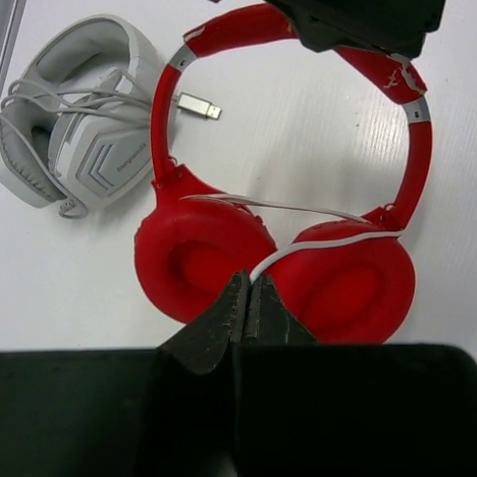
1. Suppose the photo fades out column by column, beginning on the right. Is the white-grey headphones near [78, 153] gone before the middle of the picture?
no
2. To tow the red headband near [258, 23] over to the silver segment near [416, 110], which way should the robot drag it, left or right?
right
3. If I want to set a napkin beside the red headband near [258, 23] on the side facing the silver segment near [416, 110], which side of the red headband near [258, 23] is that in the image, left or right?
right
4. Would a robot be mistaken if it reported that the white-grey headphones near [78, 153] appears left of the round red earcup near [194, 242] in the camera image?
no
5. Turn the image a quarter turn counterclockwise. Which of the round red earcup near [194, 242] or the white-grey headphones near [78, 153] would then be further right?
the round red earcup
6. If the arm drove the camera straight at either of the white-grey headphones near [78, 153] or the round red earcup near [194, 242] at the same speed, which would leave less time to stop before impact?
the round red earcup
